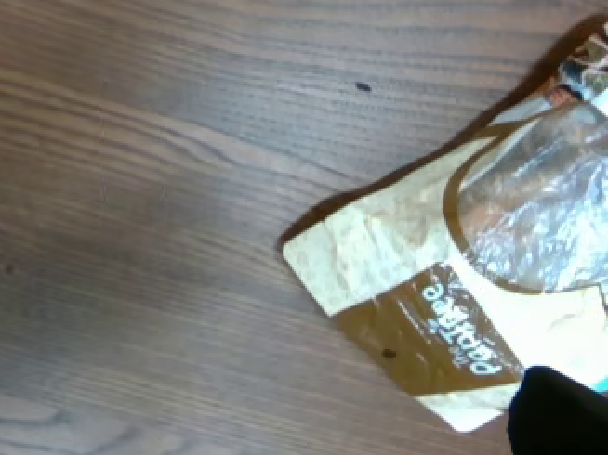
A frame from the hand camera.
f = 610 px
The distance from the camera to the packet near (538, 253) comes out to 28.0 centimetres.
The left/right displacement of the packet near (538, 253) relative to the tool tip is 14.8 centimetres right.
